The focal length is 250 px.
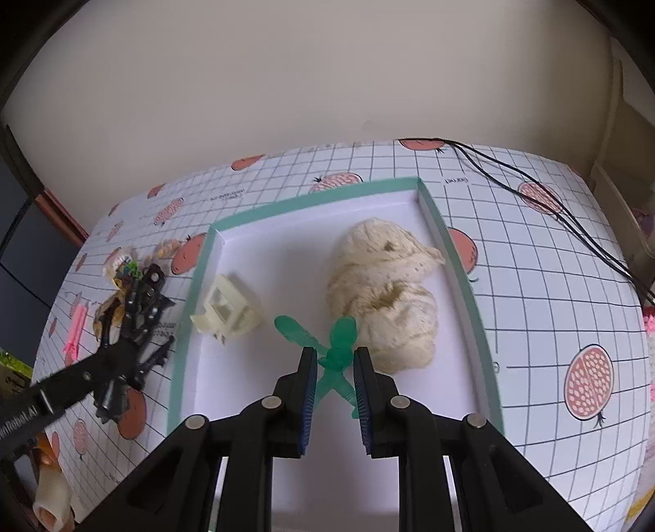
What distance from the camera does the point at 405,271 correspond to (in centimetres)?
15.2

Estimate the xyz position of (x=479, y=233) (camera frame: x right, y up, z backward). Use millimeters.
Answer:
(142, 53, -208)

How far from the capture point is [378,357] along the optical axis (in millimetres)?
147

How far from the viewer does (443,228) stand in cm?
18.5

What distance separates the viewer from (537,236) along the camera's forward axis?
0.189 meters

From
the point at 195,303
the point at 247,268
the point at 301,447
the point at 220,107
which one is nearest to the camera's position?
the point at 301,447

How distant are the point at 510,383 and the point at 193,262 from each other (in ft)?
1.143

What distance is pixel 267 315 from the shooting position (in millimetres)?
212

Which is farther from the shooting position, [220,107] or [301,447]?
[220,107]

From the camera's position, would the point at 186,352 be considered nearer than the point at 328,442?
No

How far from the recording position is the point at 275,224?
0.263 m

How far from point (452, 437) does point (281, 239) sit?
234 millimetres

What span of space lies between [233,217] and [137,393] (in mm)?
231

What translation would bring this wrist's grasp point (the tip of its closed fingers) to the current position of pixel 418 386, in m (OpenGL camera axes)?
(0.057, -0.030, -0.025)

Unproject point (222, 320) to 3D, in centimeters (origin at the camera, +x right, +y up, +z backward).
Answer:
(-8.8, -2.6, -19.0)

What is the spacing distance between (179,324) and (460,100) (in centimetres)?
49.1

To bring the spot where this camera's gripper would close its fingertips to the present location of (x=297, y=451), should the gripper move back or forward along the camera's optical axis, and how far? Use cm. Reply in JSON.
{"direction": "back", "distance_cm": 6.4}

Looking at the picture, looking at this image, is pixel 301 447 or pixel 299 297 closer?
pixel 301 447

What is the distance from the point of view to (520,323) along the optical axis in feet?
0.515

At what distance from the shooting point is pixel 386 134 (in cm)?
36.0

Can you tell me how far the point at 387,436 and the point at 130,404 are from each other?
29.1 cm

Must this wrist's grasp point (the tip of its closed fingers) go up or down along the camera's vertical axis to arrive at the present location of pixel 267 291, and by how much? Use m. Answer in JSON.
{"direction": "up", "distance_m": 0.034}

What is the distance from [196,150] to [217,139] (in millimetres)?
68

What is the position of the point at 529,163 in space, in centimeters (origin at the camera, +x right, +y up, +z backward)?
(28.3, 18.0, -24.3)

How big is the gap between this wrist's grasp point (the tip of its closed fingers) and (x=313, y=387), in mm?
32

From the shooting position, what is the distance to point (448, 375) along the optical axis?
0.153m

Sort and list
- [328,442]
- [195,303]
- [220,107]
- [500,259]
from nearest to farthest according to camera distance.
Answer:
[328,442]
[500,259]
[195,303]
[220,107]
